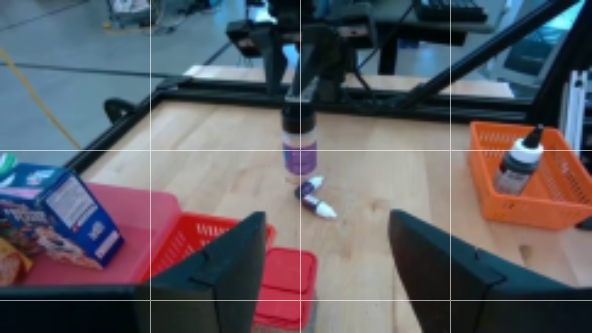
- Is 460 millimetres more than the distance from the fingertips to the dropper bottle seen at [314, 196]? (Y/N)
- Y
